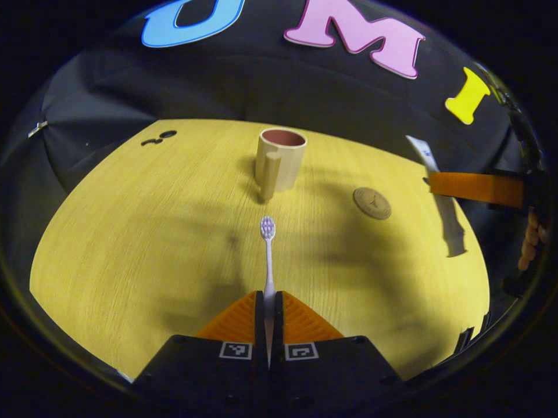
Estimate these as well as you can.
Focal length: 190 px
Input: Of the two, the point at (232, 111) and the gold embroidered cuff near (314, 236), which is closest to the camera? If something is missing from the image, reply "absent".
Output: absent
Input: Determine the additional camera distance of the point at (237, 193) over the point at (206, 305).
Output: It's 0.135 m farther away.
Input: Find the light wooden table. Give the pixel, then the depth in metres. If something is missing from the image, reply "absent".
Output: (132, 232), 0.217 m
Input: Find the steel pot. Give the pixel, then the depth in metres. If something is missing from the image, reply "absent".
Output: absent
